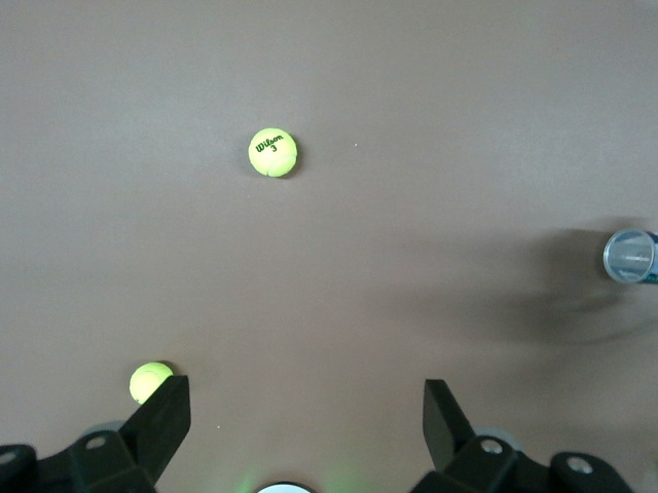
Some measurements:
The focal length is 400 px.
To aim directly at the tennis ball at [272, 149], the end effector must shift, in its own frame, up.
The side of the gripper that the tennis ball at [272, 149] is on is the left.
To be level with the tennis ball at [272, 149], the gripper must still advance 0.407 m.
